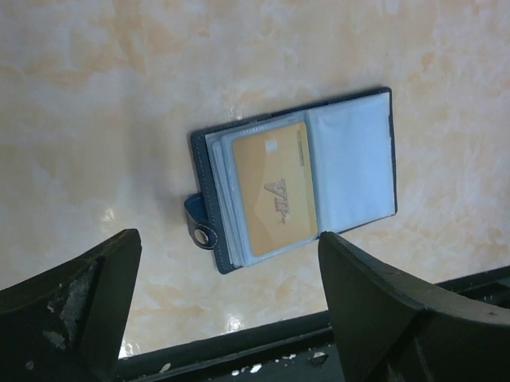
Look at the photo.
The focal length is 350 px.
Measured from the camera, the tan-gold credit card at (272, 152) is 23.3cm away.
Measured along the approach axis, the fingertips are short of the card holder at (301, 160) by 9.3cm.
